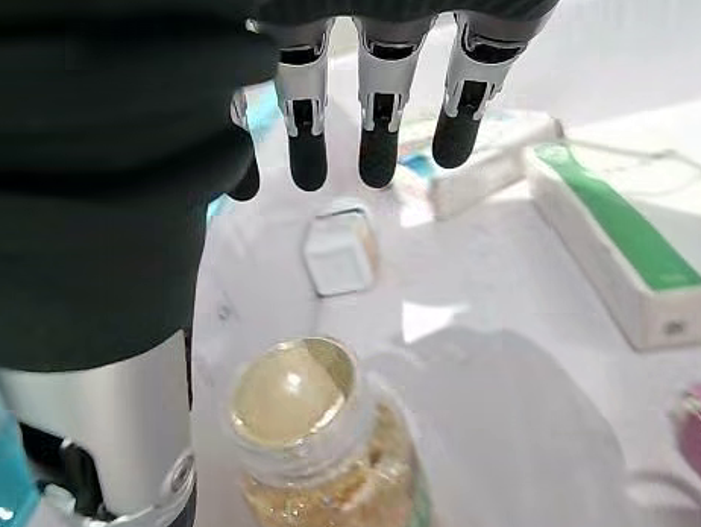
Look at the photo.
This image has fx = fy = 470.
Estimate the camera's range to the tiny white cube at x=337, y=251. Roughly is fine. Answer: Approx. 13 inches
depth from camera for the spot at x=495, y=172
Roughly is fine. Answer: Approx. 14 inches
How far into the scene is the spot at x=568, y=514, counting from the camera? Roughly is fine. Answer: Approx. 7 inches
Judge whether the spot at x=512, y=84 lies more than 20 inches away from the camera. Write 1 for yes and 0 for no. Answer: 0
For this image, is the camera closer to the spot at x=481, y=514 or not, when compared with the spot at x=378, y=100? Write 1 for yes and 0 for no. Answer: 0
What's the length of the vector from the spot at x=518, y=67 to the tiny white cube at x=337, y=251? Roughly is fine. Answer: Approx. 8 inches
